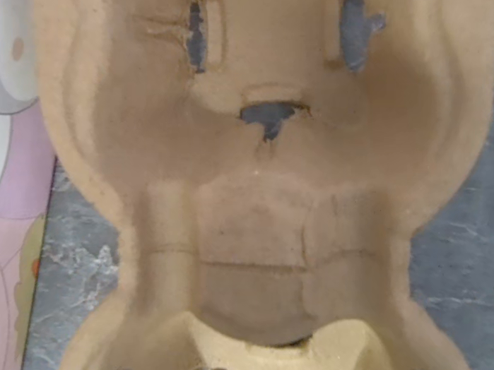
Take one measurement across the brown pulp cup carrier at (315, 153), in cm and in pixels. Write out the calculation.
Real size: about 9.6 cm
Edge pixels: (59, 155), (479, 152)
Size in the image = sqrt((479 - 59)^2 + (155 - 152)^2) = 420 px
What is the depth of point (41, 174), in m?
0.16
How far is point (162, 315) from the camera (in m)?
0.12
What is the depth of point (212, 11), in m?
0.15
